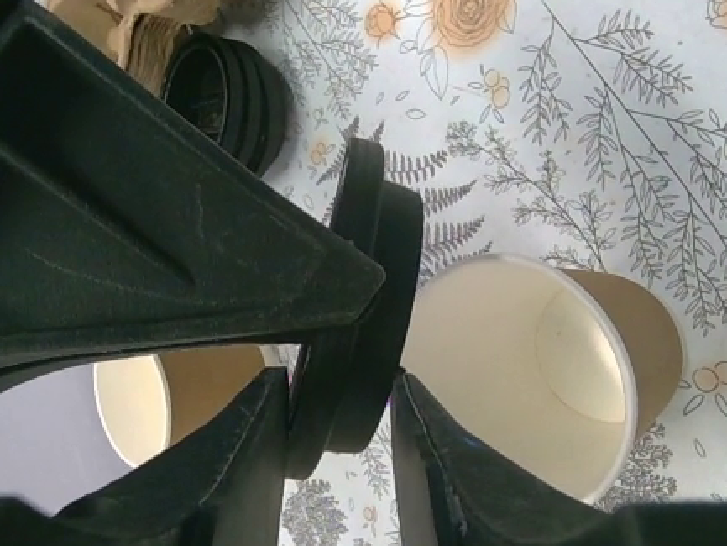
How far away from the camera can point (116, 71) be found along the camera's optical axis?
4.77 inches

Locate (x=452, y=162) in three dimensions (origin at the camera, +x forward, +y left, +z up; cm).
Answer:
(32.9, -4.4, 5.4)

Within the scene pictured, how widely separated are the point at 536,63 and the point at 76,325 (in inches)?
9.47

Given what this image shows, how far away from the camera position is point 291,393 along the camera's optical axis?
14.3 cm

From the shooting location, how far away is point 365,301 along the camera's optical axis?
5.02 inches

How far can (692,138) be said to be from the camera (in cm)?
25.5

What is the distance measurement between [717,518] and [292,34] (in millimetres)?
403

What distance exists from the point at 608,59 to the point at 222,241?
212 mm

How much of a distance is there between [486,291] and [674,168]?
0.297ft

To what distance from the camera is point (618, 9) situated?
0.887ft

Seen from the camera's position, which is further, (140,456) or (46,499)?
(46,499)

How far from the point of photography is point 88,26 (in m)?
0.471

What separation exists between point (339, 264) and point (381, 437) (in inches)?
10.43

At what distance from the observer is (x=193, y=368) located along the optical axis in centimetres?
37.9

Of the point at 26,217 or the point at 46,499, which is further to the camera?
the point at 46,499

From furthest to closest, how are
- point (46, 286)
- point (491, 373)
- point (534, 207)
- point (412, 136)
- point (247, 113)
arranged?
1. point (247, 113)
2. point (412, 136)
3. point (534, 207)
4. point (491, 373)
5. point (46, 286)

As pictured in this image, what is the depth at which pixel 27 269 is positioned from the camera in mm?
121

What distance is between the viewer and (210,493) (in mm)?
77

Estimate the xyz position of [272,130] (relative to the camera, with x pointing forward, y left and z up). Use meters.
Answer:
(0.392, 0.054, 0.084)

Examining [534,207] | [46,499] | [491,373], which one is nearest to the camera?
[491,373]

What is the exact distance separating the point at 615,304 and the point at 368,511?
0.753ft

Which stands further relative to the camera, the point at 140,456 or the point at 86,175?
the point at 140,456

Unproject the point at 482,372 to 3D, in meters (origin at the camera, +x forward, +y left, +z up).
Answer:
(0.270, -0.049, -0.041)
